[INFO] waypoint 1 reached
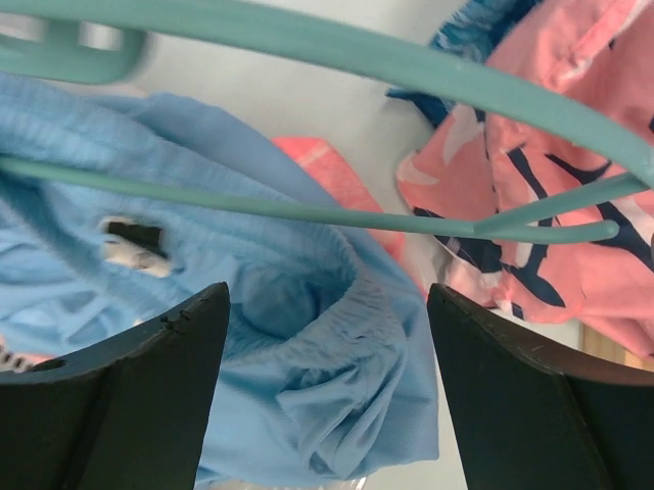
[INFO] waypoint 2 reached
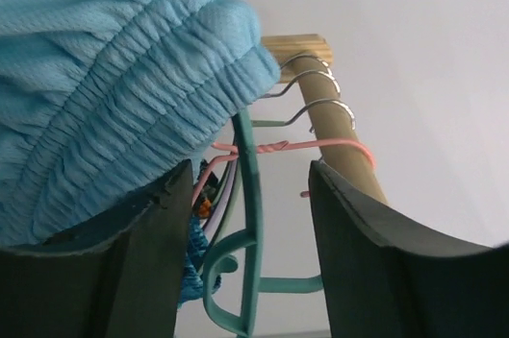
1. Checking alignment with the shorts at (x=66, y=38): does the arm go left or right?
left
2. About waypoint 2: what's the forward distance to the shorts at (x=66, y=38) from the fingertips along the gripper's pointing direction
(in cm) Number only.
1.2
